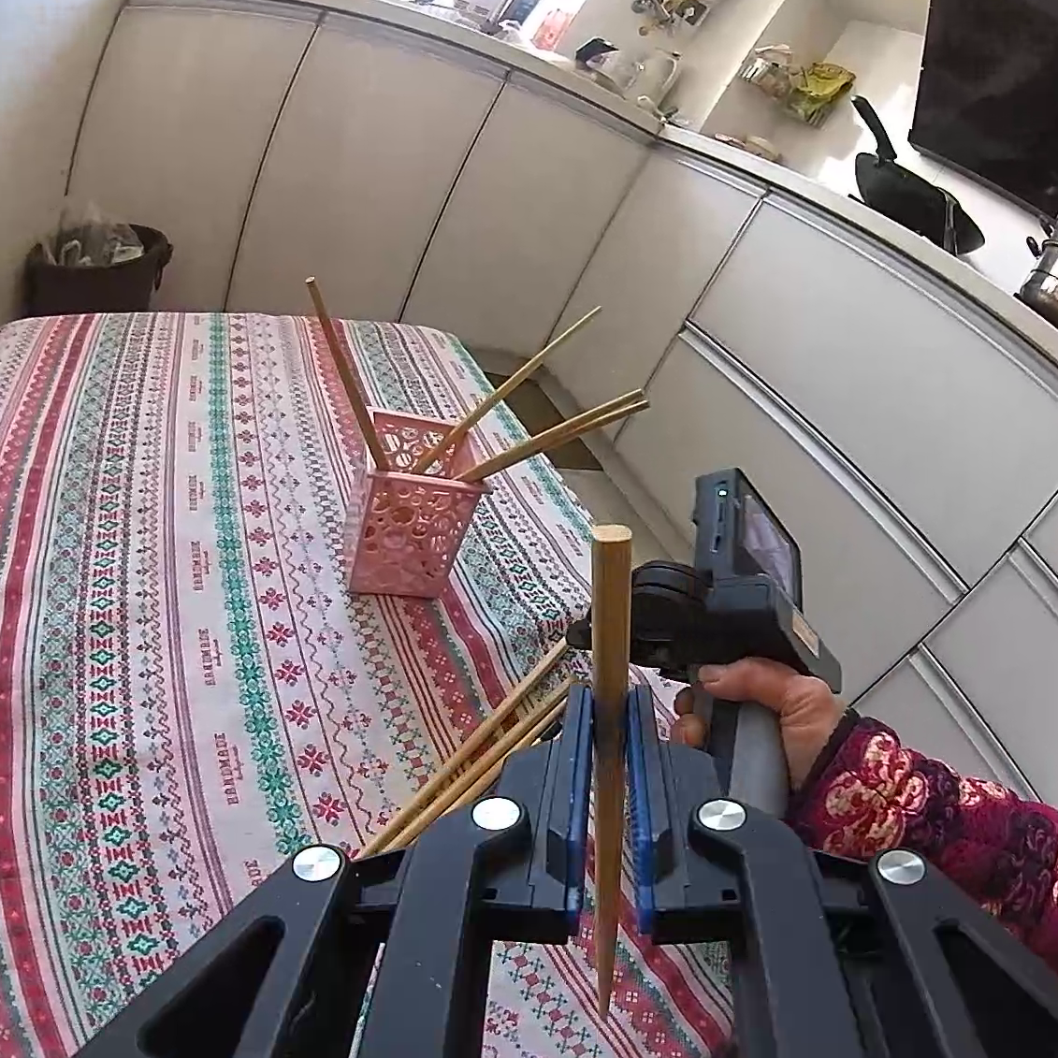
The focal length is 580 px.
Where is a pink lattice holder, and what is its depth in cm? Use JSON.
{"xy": [408, 522], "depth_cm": 33.6}
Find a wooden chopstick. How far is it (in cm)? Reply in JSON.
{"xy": [460, 429], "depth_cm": 37.2}
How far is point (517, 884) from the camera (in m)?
0.07
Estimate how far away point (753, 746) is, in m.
0.25
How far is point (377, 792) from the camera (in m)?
0.27
